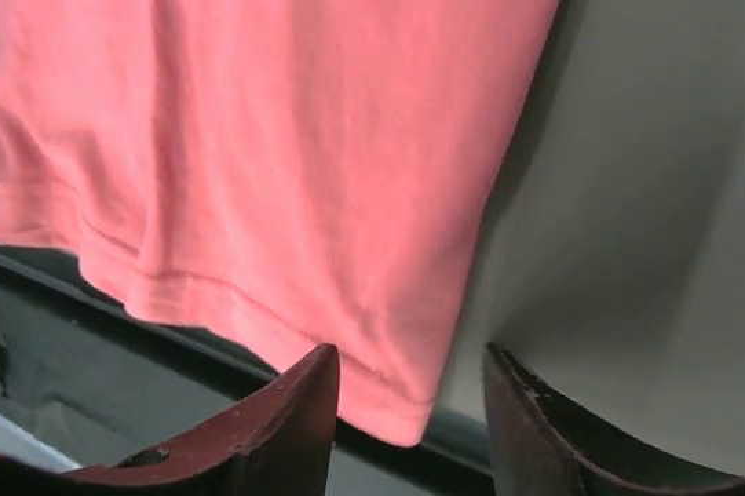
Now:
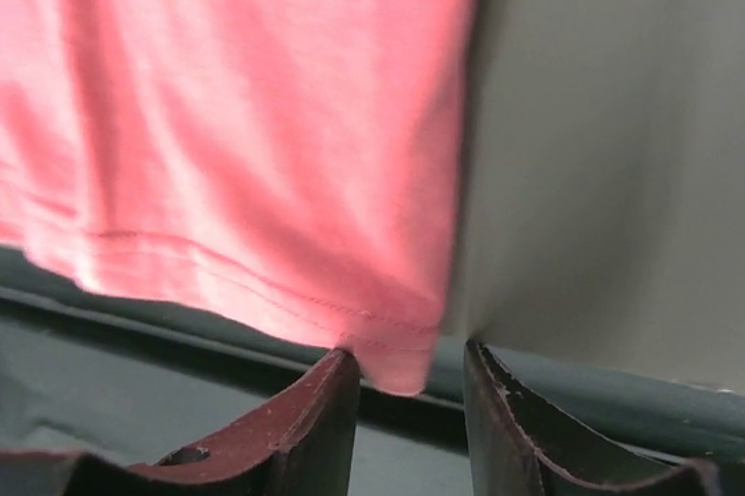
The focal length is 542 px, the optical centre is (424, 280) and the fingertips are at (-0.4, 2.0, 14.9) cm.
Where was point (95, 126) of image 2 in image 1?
[166, 191]
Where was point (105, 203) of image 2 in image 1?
[163, 251]
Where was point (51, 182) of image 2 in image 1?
[113, 218]
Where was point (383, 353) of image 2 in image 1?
[386, 411]
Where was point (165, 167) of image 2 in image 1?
[220, 227]
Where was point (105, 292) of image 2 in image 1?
[147, 319]
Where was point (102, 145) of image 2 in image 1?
[169, 206]
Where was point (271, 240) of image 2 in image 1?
[304, 304]
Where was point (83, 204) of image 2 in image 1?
[144, 251]
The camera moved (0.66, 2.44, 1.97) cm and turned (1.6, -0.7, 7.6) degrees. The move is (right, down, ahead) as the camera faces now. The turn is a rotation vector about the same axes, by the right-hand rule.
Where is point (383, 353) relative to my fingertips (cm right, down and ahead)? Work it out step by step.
Match in image 1: (386, 411)
Lens distortion: small
Without the rotation = (386, 411) rotated by (-1.6, 0.7, -7.6) degrees = (411, 430)
Disparity in y = 430 − 353 = 77 px
Pixels from centre = 430 − 280 = 150 px
Depth = (focal length × move down − pixels from centre × move ahead) / disparity = (542 × 2.44 − 150 × 1.97) / 77 = (1322.48 − 295.5) / 77 = 1026.98 / 77 = 13.3 cm
Right of the camera = (x − centre x) × depth / focal length = (383 − 424) × 13.3 / 542 = -1.0 cm
Down from the camera = (y − centre y) × depth / focal length = (353 − 280) × 13.3 / 542 = 1.8 cm
From the fingertips = (right, down, depth) − fingertips = (-1.0, 1.8, 13.3) − (-0.4, 2.0, 14.9) = (-0.6, -0.2, -1.6) cm
Between the fingers? maybe
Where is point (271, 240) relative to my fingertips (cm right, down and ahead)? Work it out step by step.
Match in image 1: (304, 304)
Lens distortion: small
Without the rotation = (304, 304) rotated by (-1.6, 0.7, -7.6) degrees = (316, 334)
Disparity in y = 334 − 240 = 94 px
Pixels from centre = 334 − 280 = 54 px
Depth = (focal length × move down − pixels from centre × move ahead) / disparity = (542 × 2.44 − 54 × 1.97) / 94 = (1322.48 − 106.38) / 94 = 1216.1 / 94 = 12.9 cm
Right of the camera = (x − centre x) × depth / focal length = (271 − 424) × 12.9 / 542 = -3.6 cm
Down from the camera = (y − centre y) × depth / focal length = (240 − 280) × 12.9 / 542 = -1.0 cm
From the fingertips = (right, down, depth) − fingertips = (-3.6, -1.0, 12.9) − (-0.4, 2.0, 14.9) = (-3.2, -3.0, -2.0) cm
Between the fingers? no
